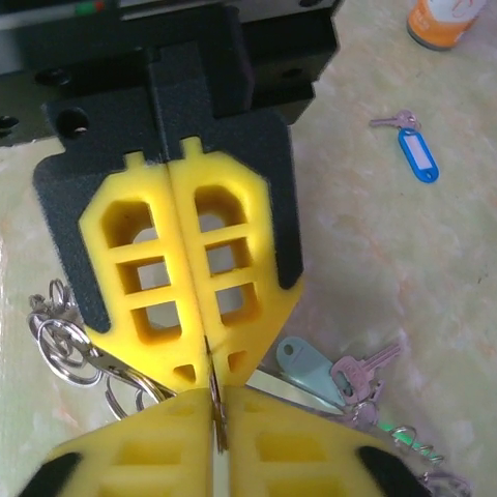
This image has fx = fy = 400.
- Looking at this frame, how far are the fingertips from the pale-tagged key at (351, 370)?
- 16.6 centimetres.
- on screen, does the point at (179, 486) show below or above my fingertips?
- Below.
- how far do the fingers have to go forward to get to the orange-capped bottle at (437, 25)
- 33.3 centimetres.
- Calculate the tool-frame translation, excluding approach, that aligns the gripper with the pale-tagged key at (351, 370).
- Right 8.0 centimetres, down 9.0 centimetres.
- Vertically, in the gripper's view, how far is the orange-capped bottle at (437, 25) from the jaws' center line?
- Up 10.4 centimetres.
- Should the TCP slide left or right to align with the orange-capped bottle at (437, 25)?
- Right.
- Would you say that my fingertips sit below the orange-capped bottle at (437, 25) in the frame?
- Yes.
